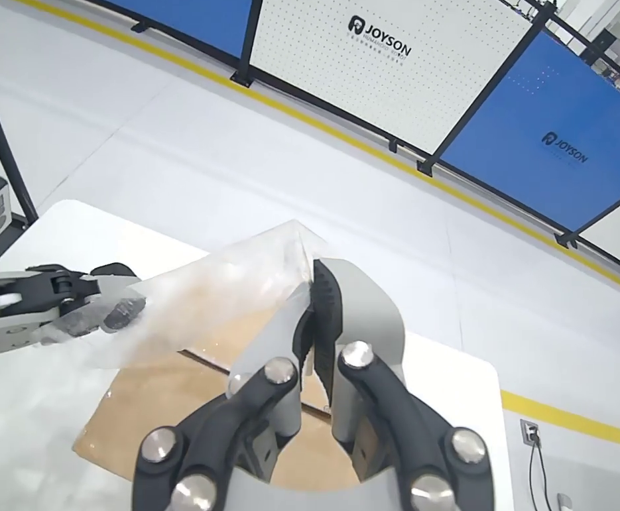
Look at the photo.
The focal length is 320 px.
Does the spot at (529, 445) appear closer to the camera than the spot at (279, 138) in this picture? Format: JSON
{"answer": true}

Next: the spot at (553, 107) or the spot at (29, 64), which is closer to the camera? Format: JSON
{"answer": "spot at (29, 64)"}

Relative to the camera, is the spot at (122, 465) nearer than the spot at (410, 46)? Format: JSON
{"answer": true}

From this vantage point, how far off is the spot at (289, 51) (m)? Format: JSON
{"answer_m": 2.10}

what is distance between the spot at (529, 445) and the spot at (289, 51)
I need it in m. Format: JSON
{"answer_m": 2.57}

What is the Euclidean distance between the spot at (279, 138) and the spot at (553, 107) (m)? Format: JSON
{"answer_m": 1.81}

